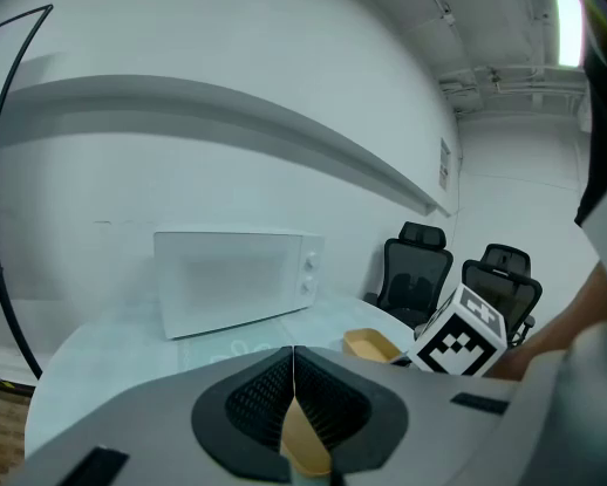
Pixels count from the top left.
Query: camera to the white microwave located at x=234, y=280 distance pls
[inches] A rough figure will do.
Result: ~15 in
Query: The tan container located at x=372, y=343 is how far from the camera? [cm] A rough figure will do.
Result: ~42 cm
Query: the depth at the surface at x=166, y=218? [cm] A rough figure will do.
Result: ~58 cm
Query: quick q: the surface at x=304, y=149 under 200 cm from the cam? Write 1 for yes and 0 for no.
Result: 1
